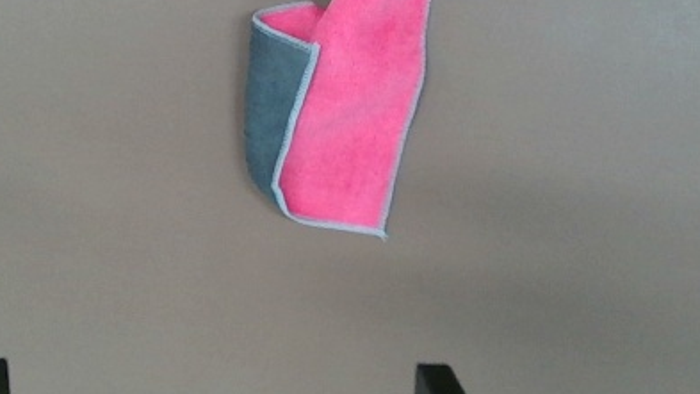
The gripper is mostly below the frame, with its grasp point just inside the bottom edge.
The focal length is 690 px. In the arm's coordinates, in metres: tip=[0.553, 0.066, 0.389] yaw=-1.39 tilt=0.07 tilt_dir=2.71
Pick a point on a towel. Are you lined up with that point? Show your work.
Towel: at (337, 70)
Where the gripper would land: (264, 120)
Error right in the picture ≈ 0.056 m
Error up in the picture ≈ 0.039 m
Picture right, in the arm's axes = (cos(yaw), sin(yaw)) = (cos(-1.39), sin(-1.39)) = (0.180, -0.984)
Picture up, in the arm's axes = (-sin(yaw), cos(yaw)) = (0.984, 0.180)
Move = error right × picture right + error up × picture up = 0.056 × (0.180, -0.984) + 0.039 × (0.984, 0.180) = (0.048, -0.048) m
Goal = tip + move = (0.553, 0.066) + (0.048, -0.048) = (0.601, 0.018) m
Distance to move = √(0.048² + (-0.048)²) = 0.068 m
Lined up (within 0.02 m)? 0.068 ≥ 0.02, so no
